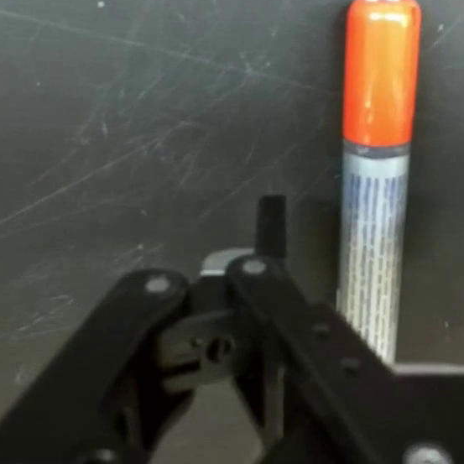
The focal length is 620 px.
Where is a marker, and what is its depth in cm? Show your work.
Position in the image: (375, 177)
Opposite edges: (341, 176), (408, 179)
Size in pixels = √((408 - 341)² + (179 - 176)²) = 67 px
True size ≈ 1.8 cm
Depth = focal length · true size / size in pixels = 620 · 1.8 / 67 = 16.7 cm
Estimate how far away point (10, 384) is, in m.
0.207
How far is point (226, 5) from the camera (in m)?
0.160
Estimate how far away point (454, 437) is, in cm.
7.5
